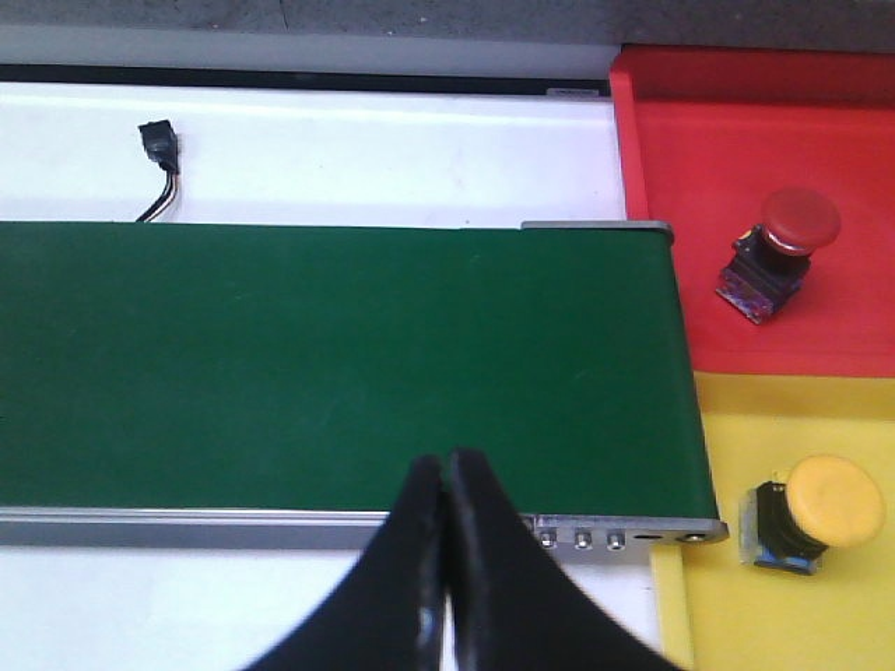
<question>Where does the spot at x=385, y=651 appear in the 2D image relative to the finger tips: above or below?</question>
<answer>below</answer>
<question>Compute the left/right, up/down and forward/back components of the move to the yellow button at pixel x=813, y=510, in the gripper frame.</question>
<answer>14.3 cm right / 9.8 cm down / 13.5 cm forward</answer>
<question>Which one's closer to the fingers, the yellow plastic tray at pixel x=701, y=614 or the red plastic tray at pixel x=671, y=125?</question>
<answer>the yellow plastic tray</answer>
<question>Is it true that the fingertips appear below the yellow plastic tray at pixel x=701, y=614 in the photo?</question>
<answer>no</answer>
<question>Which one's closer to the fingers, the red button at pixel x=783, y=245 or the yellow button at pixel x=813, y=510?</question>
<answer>the yellow button</answer>
